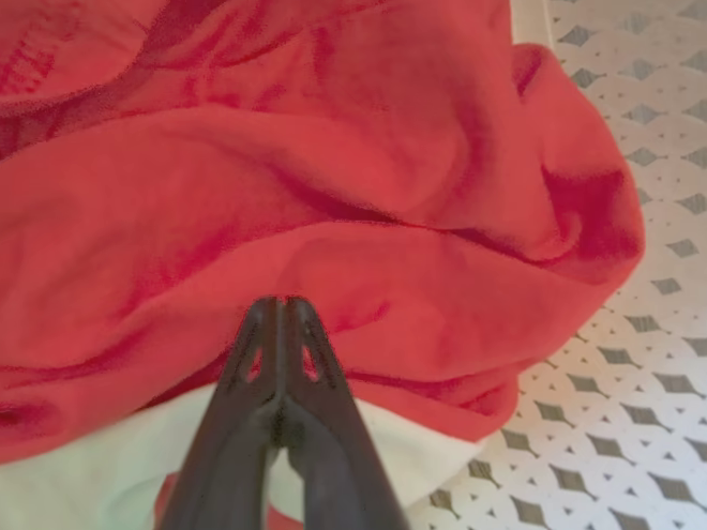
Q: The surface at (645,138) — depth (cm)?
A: 14.4 centimeters
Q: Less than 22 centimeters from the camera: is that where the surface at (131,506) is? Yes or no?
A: yes
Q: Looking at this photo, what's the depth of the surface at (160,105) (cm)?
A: 9.9 centimeters
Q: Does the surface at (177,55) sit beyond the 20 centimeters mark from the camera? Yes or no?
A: no
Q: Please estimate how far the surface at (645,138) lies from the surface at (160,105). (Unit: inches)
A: 4.8 inches
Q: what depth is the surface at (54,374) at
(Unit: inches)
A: 4.1 inches
